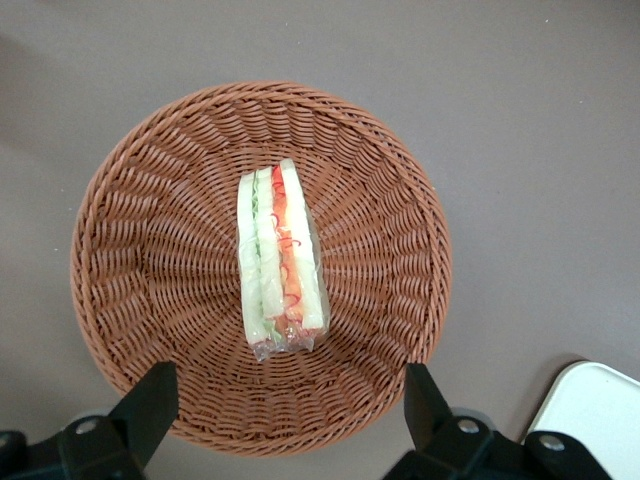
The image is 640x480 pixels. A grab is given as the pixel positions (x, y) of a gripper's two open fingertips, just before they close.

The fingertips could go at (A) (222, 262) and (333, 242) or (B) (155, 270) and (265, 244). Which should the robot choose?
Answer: A

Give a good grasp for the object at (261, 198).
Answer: [[226, 262], [330, 244]]

